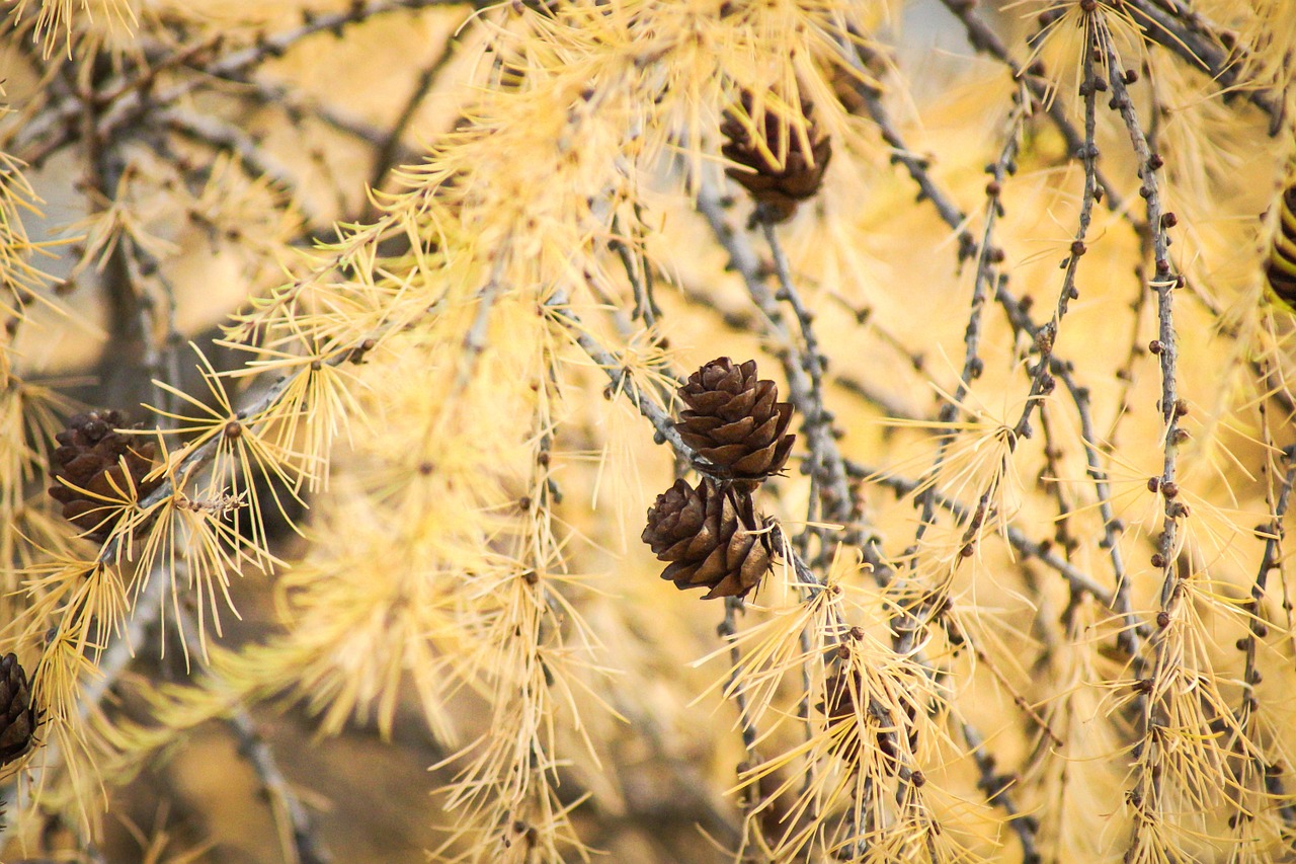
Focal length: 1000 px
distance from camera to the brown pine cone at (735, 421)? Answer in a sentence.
The estimated depth of the brown pine cone at (735, 421) from the camera is 7.8 inches.
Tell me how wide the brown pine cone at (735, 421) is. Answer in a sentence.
In reality, the brown pine cone at (735, 421) is 1.0 inches wide.
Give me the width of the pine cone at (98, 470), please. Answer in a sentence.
The pine cone at (98, 470) measures 0.9 inches across.
